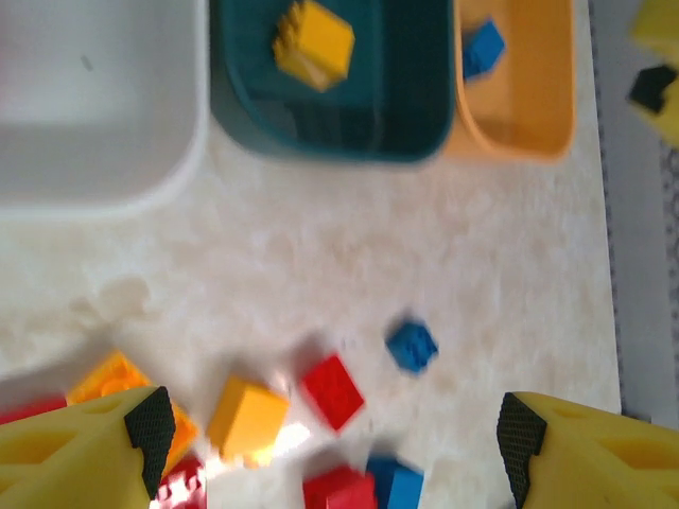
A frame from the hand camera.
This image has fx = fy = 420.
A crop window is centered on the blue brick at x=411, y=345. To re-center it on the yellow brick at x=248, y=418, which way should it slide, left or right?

left

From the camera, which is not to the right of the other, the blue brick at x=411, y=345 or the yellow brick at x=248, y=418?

the yellow brick

